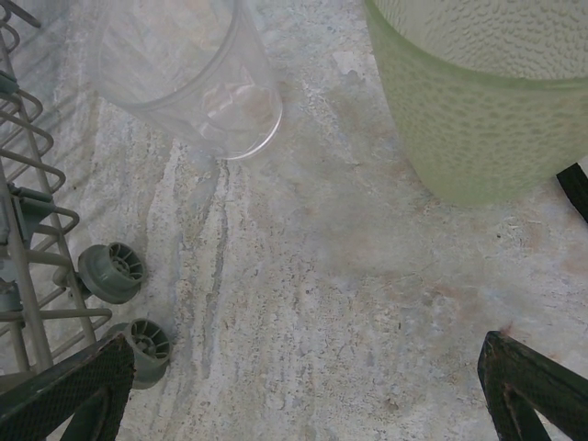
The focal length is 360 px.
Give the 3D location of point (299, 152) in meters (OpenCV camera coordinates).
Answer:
(0.001, -0.038, 0.202)

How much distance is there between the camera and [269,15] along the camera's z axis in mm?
233

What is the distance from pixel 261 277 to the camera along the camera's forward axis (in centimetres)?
19.1

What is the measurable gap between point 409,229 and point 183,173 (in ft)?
0.455

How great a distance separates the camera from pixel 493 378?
0.088m

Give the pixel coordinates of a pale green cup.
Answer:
[478,101]

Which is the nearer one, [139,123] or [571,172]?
[571,172]

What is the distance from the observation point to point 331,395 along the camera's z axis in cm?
16.6

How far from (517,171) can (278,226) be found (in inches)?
4.72

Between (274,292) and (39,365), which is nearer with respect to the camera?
(39,365)

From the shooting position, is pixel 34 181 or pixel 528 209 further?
pixel 34 181

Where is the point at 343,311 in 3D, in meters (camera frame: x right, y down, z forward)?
(0.022, 0.044, 0.174)

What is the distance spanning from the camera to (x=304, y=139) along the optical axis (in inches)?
8.00

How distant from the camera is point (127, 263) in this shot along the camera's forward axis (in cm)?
20.9

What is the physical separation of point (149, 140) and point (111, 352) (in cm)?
18.3

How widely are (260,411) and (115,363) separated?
0.108m

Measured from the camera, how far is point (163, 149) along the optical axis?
0.233m

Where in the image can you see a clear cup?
(193, 78)

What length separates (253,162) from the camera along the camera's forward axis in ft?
0.689
